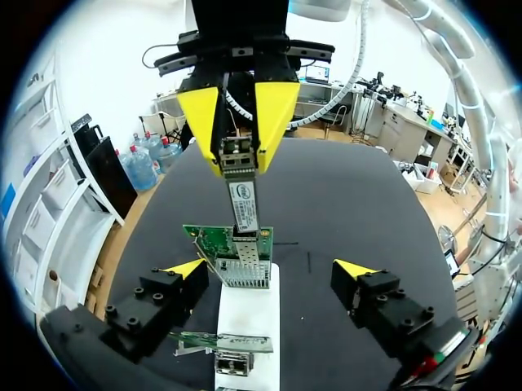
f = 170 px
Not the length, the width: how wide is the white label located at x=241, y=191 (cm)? About 1.2 cm
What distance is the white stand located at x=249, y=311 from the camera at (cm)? About 18.8 cm
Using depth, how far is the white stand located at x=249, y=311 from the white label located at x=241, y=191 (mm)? About 180 mm
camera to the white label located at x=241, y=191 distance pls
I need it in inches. About 3.5 in
